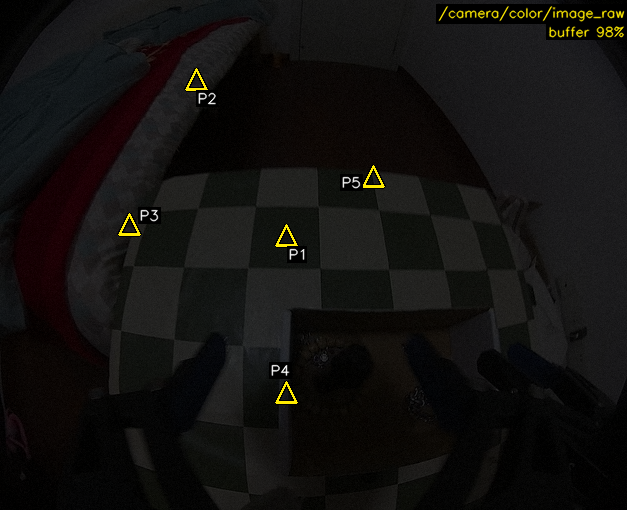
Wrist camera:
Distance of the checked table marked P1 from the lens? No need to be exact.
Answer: 25 cm
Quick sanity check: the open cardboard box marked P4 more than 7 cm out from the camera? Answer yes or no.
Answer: yes
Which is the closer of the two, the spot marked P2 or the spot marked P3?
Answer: the spot marked P3
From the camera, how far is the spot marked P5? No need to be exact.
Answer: 30 cm
